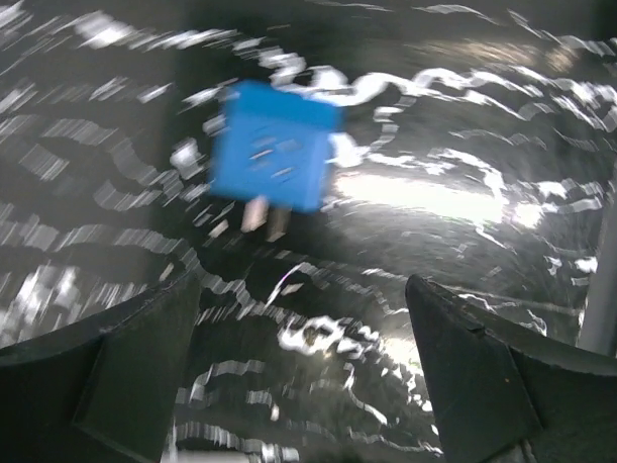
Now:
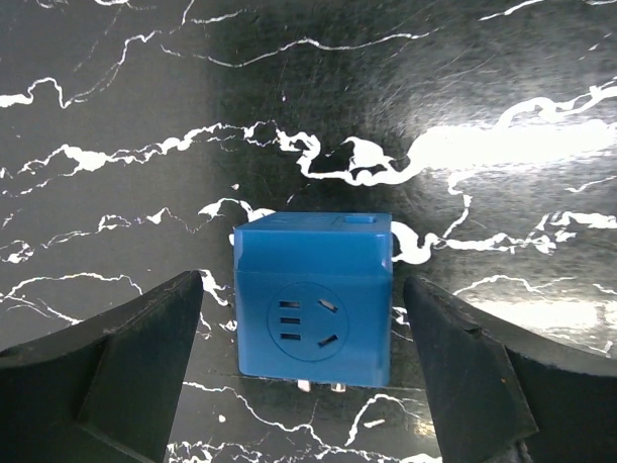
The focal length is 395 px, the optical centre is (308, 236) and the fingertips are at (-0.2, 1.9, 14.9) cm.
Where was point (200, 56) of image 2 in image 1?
out of view
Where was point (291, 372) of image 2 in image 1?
[253, 188]
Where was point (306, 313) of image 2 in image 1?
[276, 147]
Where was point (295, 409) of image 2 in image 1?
[234, 267]
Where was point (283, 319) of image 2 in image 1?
[258, 149]
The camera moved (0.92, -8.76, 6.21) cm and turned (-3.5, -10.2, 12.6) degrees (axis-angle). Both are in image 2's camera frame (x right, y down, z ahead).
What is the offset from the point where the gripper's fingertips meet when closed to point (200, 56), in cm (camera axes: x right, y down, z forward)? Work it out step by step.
Match in image 1: out of view, so can't triangulate
Estimated depth ≈ 19.8 cm
Right of the camera = (x − centre x) × depth / focal length = (200 − 308) × 19.8 / 395 = -5.4 cm
Down from the camera = (y − centre y) × depth / focal length = (56 − 236) × 19.8 / 395 = -9.0 cm
Offset = (right, down, depth) − fingertips = (-5.4, -9.0, 19.8) − (-0.2, 1.9, 14.9) = (-5.2, -10.9, 4.9) cm
Would the fingertips close on that exact spot? no
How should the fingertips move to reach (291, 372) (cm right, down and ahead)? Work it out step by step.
Match in image 1: (253, 188)
Lens distortion: small
Without the rotation = (253, 188) rotated by (3.5, 10.2, -12.6) degrees = (311, 170)
Parallax in y = 170 − 372 = -202 px
Pixels from centre = 170 − 236 = -66 px
Depth = (focal length × move down − pixels from centre × move ahead) / parallax = (395 × (-8.76) − (-66) × 6.21) / (-202) = (-3460.2 − (-409.86)) / (-202) = -3050.34 / (-202) = 15.1 cm
Right of the camera = (x − centre x) × depth / focal length = (291 − 308) × 15.1 / 395 = -0.6 cm
Down from the camera = (y − centre y) × depth / focal length = (372 − 236) × 15.1 / 395 = 5.2 cm
Offset = (right, down, depth) − fingertips = (-0.6, 5.2, 15.1) − (-0.2, 1.9, 14.9) = (-0.4, 3.3, 0.2) cm
Would the fingertips close on that exact spot? no
